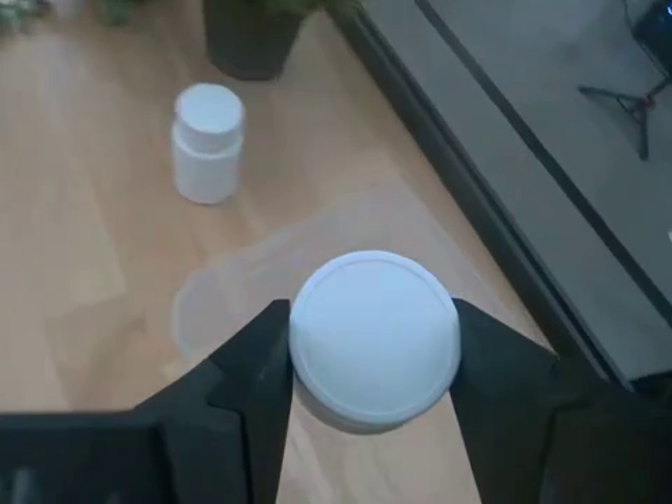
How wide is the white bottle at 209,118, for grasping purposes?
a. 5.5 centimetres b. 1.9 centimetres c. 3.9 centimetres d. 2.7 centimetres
c. 3.9 centimetres
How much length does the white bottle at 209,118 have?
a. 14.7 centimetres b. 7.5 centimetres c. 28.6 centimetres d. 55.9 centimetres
b. 7.5 centimetres
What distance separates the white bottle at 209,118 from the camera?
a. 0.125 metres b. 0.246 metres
b. 0.246 metres
